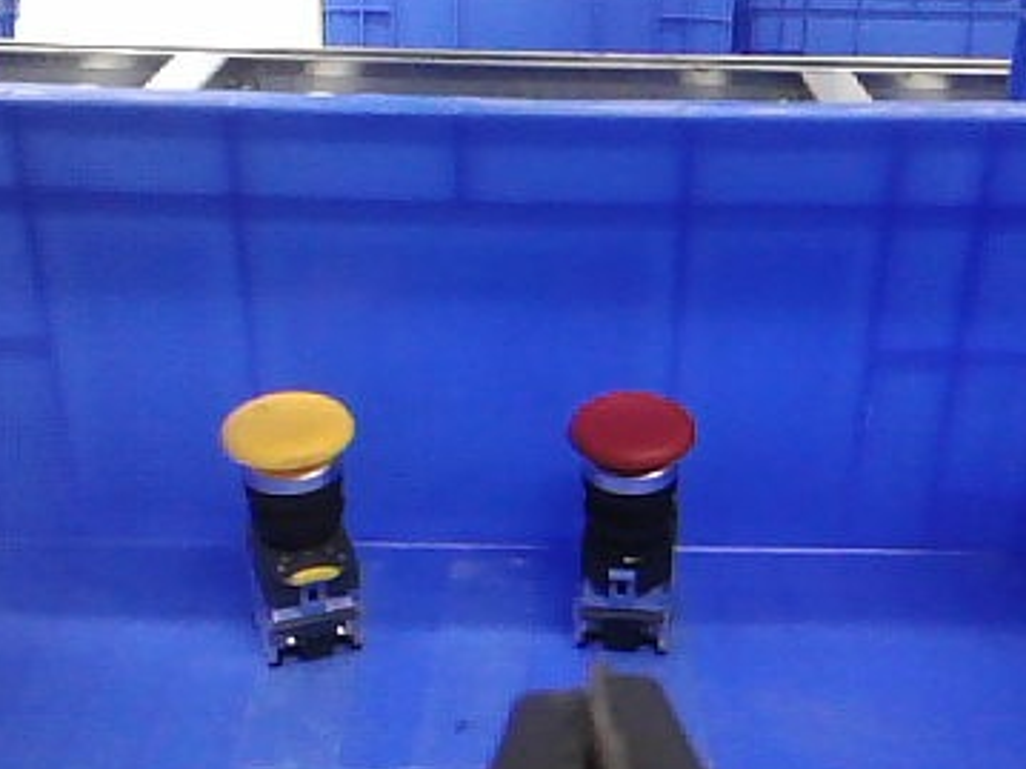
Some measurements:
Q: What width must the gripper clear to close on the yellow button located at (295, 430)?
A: 0.037 metres
